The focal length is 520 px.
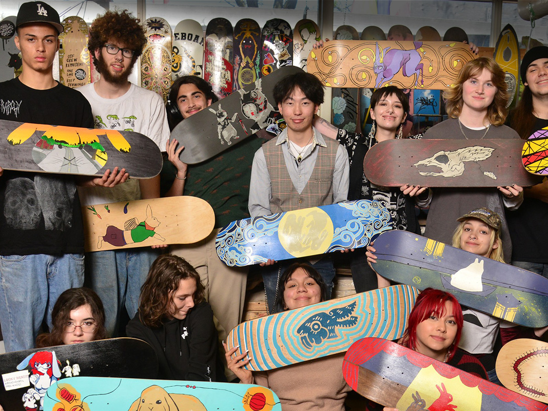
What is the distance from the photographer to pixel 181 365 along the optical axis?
209cm

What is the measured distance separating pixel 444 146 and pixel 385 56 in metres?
0.77

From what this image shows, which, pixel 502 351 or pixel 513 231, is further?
pixel 513 231

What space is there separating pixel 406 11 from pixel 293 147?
2204mm

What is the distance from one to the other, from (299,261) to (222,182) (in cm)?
58

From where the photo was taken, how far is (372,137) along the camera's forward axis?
2503 millimetres

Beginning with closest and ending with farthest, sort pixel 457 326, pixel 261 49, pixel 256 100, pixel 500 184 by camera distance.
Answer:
pixel 457 326 → pixel 500 184 → pixel 256 100 → pixel 261 49

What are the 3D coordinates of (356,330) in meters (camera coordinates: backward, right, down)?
(-2.01, 0.32, 0.49)

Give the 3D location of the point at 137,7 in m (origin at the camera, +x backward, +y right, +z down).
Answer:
(-3.53, -0.92, -1.34)

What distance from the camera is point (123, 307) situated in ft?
8.68

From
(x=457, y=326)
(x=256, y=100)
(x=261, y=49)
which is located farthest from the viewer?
(x=261, y=49)

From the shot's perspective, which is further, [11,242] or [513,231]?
[513,231]

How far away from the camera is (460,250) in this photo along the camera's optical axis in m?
2.08

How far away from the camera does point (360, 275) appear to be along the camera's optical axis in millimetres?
2428

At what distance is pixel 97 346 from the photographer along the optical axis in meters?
1.88

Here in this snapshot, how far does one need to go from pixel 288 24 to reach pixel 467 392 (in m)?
2.55

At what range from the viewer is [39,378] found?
1853 mm

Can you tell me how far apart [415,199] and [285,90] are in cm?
80

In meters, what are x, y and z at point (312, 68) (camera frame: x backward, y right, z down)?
(-2.80, 0.21, -0.74)

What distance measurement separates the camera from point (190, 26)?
3.39 m

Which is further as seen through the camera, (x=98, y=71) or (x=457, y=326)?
(x=98, y=71)

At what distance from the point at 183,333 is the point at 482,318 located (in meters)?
1.22

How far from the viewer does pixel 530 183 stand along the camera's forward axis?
2214mm
